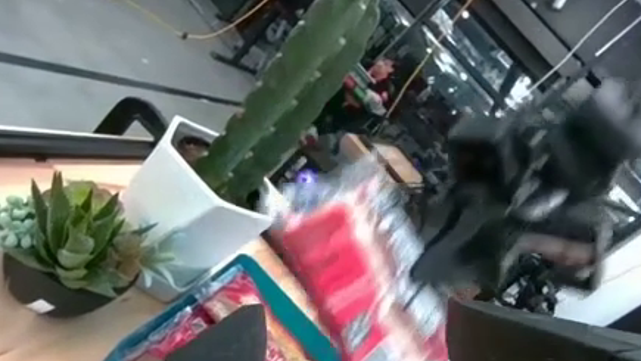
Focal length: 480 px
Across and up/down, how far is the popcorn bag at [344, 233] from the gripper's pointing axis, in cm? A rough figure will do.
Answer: right by 1 cm and down by 3 cm
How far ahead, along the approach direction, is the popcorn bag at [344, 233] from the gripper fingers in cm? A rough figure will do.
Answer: 16 cm
